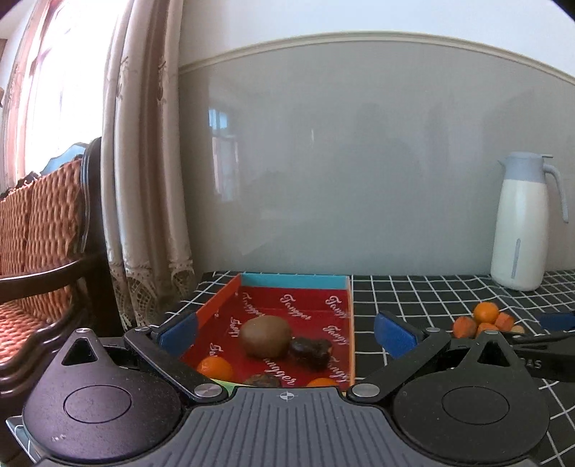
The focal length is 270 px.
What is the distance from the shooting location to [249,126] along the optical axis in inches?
21.48

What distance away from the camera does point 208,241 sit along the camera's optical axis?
24.77 inches

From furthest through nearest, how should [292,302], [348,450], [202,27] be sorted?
[202,27] → [292,302] → [348,450]

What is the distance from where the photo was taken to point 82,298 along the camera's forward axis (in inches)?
21.40

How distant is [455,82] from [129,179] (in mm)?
732

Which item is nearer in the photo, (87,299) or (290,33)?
(290,33)

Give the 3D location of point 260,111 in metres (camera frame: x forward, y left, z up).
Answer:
(0.532, 0.061, 0.301)

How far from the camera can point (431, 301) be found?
0.386 m

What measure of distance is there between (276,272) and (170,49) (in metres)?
0.604

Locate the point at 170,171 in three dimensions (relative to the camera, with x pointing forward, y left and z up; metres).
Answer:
(0.543, 0.261, 0.173)

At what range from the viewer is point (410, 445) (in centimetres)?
4.0

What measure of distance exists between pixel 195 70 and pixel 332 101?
0.362 metres

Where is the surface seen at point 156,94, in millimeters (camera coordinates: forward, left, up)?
(497, 306, 361)

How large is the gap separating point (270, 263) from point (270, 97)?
37.0cm

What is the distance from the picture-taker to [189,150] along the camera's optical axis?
1.943 ft

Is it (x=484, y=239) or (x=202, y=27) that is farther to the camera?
(x=202, y=27)

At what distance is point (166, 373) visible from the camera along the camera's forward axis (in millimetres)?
66

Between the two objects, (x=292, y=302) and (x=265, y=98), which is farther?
(x=265, y=98)

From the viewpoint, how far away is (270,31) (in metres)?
0.483

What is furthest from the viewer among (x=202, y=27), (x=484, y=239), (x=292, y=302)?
(x=202, y=27)

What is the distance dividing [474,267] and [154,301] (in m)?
0.717

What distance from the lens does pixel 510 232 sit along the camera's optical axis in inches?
14.41

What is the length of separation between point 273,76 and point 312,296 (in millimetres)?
472
